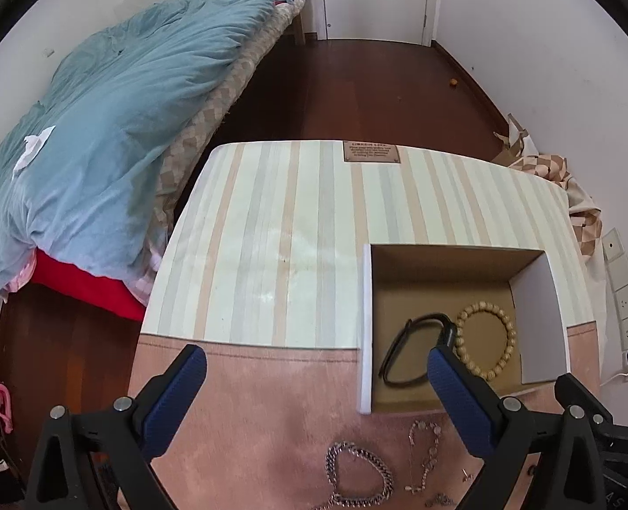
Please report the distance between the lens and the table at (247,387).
8.6 in.
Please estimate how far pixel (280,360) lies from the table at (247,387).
1.6 in.
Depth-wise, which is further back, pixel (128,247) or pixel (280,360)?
Pixel (128,247).
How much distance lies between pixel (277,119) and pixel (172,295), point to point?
43.1 in.
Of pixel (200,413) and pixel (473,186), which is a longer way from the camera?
Pixel (473,186).
